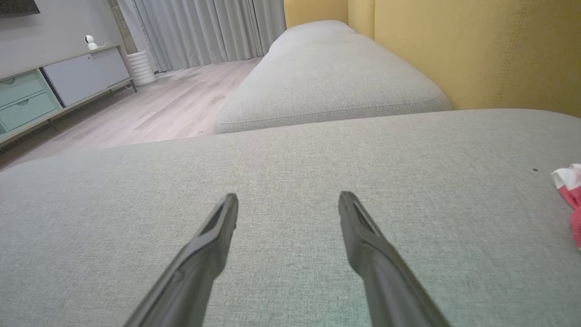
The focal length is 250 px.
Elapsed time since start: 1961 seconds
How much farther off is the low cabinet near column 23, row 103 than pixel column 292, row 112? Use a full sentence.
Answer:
The low cabinet near column 23, row 103 sits deeper in the scene than pixel column 292, row 112, by 109.7 cm.
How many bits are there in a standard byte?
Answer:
Eight bits
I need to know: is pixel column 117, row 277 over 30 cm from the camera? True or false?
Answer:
false
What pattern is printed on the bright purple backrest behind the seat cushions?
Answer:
The backrest is yellow rather than purple, and it has no evident printed pattern.
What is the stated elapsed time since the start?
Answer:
1961 seconds
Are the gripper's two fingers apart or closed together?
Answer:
Apart
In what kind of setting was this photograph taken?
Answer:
It was taken indoors, in what appears to be a living room.
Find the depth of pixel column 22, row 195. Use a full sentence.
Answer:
Measured from the camera, pixel column 22, row 195 is 32.7 cm away.
